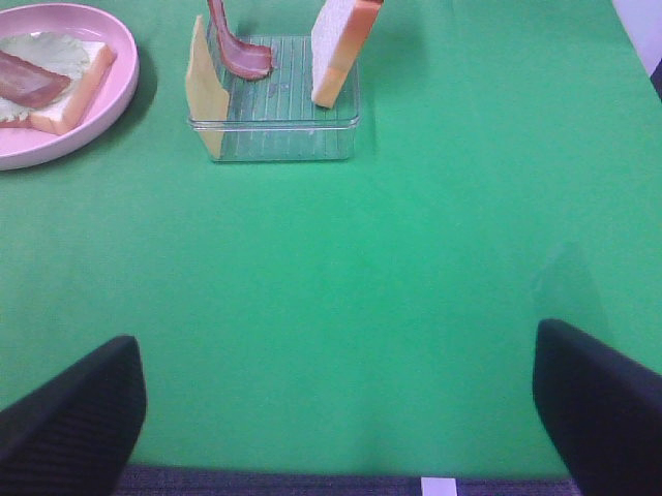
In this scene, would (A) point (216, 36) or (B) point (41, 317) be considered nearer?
(B) point (41, 317)

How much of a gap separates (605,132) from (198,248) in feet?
1.163

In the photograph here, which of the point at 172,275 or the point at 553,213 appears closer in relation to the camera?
the point at 172,275

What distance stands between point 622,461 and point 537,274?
299 millimetres

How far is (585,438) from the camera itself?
10.1 cm

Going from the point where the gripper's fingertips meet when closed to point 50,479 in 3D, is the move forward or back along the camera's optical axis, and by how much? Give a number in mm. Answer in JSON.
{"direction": "back", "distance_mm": 38}

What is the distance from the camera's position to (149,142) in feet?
1.483

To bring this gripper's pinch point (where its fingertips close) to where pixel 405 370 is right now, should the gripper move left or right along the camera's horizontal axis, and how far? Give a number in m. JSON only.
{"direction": "right", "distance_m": 0.048}

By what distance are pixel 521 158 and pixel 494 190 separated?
44 millimetres

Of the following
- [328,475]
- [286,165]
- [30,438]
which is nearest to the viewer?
[30,438]

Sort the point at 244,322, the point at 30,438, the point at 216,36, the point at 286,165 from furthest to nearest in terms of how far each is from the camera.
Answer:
the point at 216,36
the point at 286,165
the point at 244,322
the point at 30,438

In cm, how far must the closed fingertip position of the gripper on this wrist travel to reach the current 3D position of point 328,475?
21.4

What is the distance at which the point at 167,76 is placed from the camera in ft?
1.639

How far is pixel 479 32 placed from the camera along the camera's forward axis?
530 mm

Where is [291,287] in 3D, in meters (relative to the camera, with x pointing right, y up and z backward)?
(-0.029, -0.042, -0.370)

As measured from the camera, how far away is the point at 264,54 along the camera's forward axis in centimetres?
50.8

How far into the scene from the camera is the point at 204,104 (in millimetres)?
413

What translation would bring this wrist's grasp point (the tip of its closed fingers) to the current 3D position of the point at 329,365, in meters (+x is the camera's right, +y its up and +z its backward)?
(-0.001, -0.058, -0.217)

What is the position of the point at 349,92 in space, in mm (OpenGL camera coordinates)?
(16, 123, -468)

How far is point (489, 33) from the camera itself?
53.0 centimetres

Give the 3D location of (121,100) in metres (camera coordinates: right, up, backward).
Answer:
(-0.179, 0.110, -0.445)

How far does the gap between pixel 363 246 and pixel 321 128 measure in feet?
0.314

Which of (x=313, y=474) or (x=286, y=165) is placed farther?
(x=286, y=165)

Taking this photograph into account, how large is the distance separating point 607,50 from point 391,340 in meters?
0.377

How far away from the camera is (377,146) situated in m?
0.445

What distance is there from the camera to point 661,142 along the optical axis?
1.423 feet

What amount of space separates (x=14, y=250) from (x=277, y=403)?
23.3 centimetres
